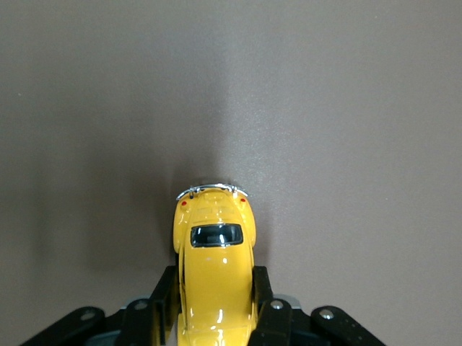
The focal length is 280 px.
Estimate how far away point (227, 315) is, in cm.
13.4
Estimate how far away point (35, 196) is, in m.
0.145
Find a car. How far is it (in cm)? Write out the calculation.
Location: (214, 221)
Opposite edges: (178, 265), (254, 264)
Apparent size = √((254 − 178)² + (265 − 264)²) = 76 px
Actual size ≈ 3.8 cm
Distance = focal length × actual size ÷ apparent size = 280 × 3.8 ÷ 76 = 14.0 cm
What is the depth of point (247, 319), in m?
0.136
